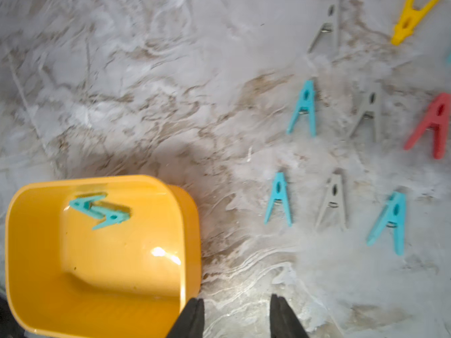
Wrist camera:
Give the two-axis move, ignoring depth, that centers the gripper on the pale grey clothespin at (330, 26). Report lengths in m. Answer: 0.096 meters right, 0.119 meters up
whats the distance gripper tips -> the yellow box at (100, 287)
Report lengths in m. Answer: about 0.306 meters
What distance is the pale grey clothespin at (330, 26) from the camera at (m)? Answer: about 0.238 meters
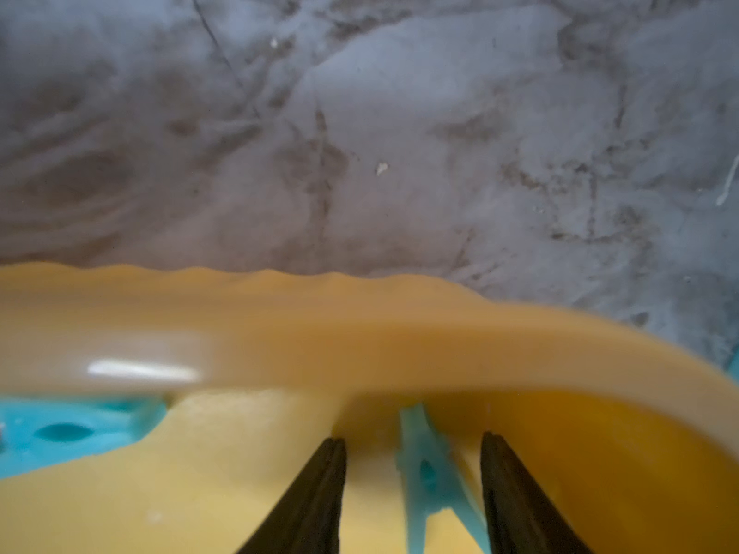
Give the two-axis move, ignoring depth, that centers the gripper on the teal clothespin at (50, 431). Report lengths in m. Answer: 0.085 meters left, 0.025 meters up
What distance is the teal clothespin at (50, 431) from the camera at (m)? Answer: about 0.072 meters
